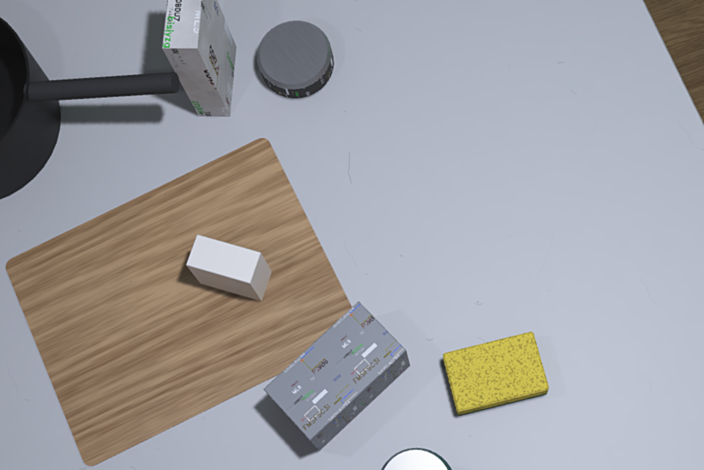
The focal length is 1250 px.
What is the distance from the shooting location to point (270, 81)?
140.0 centimetres

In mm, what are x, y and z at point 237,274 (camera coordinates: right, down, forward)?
(-119, 41, 1288)

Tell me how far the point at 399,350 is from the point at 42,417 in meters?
0.400

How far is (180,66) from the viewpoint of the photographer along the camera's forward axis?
4.272 feet

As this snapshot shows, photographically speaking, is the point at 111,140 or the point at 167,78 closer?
the point at 167,78

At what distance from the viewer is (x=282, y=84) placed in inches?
54.92

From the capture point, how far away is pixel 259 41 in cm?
145.2

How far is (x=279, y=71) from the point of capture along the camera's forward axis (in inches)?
55.08

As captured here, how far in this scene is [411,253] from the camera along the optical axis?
4.451 feet

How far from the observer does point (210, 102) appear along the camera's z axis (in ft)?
4.557

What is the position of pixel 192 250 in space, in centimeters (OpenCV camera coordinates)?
(-16.7, 1.6, 130.1)

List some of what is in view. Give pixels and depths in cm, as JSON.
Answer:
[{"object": "can", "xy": [295, 59], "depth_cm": 140.1}]

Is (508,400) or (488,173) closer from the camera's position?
(508,400)

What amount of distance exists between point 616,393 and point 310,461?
12.81 inches

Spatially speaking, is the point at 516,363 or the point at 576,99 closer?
the point at 516,363

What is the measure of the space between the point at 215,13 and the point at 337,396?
43.1cm

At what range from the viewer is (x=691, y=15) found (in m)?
2.167

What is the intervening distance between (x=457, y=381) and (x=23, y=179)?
542mm
